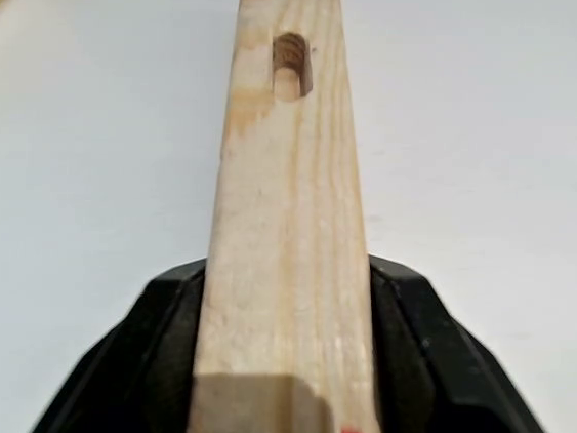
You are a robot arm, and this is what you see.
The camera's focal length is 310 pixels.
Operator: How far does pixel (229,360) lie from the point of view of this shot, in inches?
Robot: approx. 2.5 inches
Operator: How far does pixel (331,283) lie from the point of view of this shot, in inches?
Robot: approx. 2.8 inches
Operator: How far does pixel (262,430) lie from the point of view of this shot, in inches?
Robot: approx. 2.2 inches
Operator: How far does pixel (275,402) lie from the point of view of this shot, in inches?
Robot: approx. 2.4 inches
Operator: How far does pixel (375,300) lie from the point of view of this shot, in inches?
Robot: approx. 2.9 inches
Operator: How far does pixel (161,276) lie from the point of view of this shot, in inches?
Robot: approx. 3.0 inches
